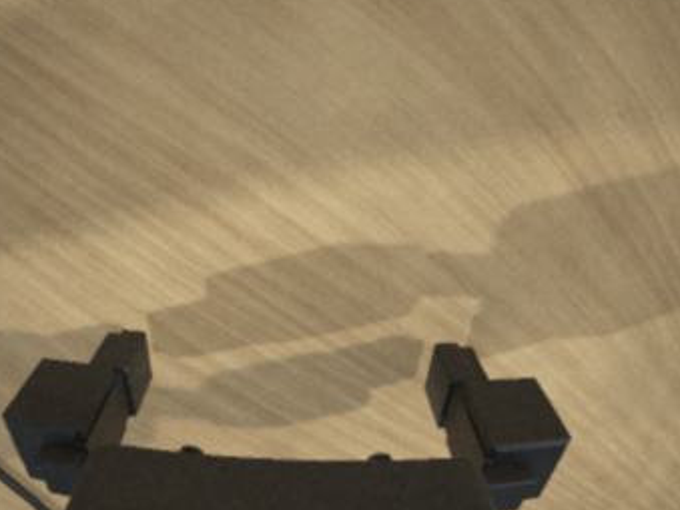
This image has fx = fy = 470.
the spot at pixel x=209, y=11 vs the spot at pixel x=352, y=360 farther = the spot at pixel x=352, y=360
true distance the spot at pixel x=490, y=39 to the spot at pixel x=77, y=288 = 0.132 m
camera-to-spot at pixel x=77, y=288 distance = 0.120 m
measured depth of the spot at pixel x=480, y=13 = 0.101 m
camera depth of the spot at pixel x=490, y=39 = 0.104 m
the spot at pixel x=492, y=177 camera distance = 0.119 m
spatial distance the spot at pixel x=352, y=360 to the spot at pixel x=492, y=177 = 0.067 m
